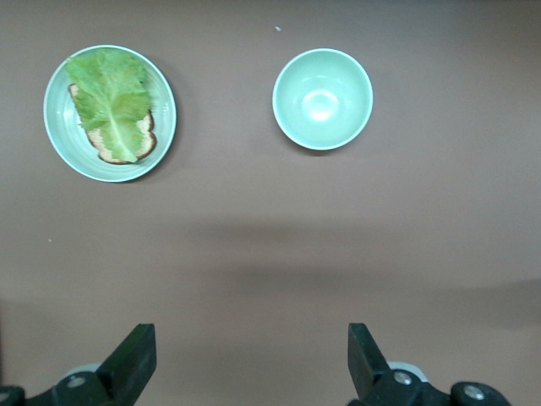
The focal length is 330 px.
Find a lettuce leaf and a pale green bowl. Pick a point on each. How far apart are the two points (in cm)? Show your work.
Lettuce leaf: pixel (112, 101), depth: about 47.0 cm
Pale green bowl: pixel (322, 95), depth: about 48.3 cm
Difference in the image plane: about 30.6 cm
Depth difference = 48.3 - 47.0 = 1.3 cm
Straight-line distance = sqrt(difference in the image plane^2 + depth difference^2) = sqrt(30.6^2 + 1.3^2) = 30.6 cm
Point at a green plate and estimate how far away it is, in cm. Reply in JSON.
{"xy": [70, 141], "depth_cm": 50.0}
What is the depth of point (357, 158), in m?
0.502
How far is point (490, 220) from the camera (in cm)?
50.6
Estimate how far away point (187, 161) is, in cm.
51.2
